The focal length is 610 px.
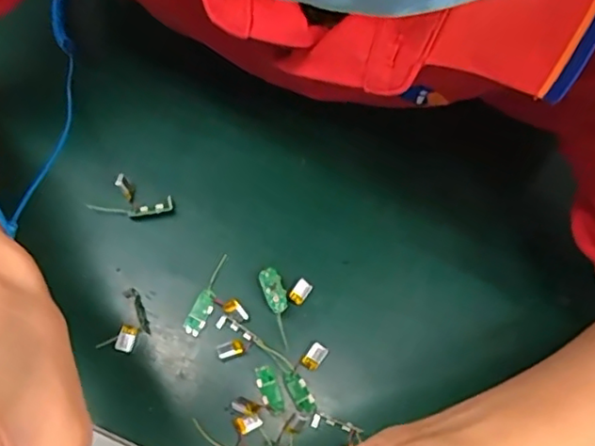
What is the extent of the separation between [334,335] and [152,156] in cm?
16.6

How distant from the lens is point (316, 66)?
0.272 metres

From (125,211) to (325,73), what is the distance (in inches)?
6.82

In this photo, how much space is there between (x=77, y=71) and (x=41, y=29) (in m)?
0.063

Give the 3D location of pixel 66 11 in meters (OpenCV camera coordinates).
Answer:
(-0.160, -0.146, 0.410)

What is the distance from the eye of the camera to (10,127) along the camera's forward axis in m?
0.425

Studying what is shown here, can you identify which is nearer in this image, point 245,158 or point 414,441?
point 414,441

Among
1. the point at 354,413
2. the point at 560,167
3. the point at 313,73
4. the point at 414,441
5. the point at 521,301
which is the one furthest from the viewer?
the point at 560,167

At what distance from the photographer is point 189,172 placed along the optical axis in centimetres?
39.4

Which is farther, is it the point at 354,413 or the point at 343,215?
the point at 343,215

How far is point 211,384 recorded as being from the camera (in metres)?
0.356

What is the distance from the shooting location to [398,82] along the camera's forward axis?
251 millimetres

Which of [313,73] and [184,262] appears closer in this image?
[313,73]

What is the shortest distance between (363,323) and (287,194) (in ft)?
0.313

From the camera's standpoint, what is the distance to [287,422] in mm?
352

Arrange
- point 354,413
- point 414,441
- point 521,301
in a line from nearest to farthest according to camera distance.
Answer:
point 414,441 → point 354,413 → point 521,301

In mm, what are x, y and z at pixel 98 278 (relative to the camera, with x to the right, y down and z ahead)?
(-124, 34, 371)

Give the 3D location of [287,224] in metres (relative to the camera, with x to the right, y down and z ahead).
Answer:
(-0.006, 0.001, 0.389)

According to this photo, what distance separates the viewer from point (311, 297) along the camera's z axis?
0.375 meters

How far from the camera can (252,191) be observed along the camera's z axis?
39.5 centimetres

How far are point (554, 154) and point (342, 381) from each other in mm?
221

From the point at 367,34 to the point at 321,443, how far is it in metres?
0.225

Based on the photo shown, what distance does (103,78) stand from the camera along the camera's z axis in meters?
0.408
